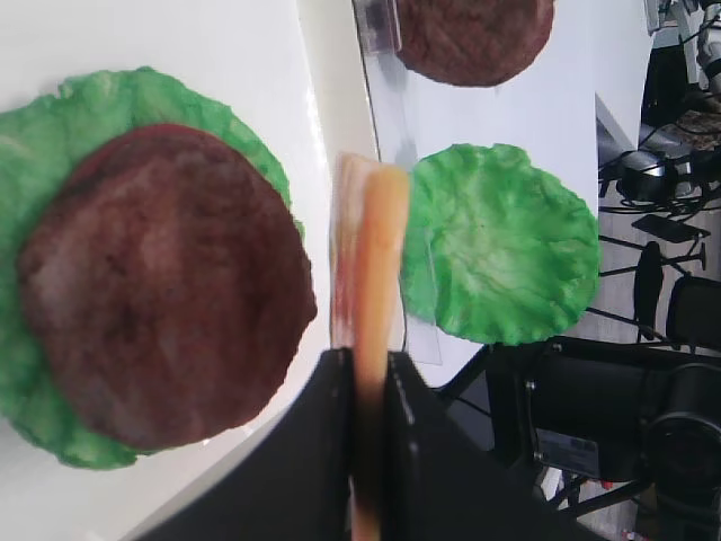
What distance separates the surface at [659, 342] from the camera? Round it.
96 inches

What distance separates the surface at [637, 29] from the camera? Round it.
37 inches

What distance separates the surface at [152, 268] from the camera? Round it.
6 inches

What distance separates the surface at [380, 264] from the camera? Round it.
4 inches

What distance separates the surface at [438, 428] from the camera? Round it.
3 inches

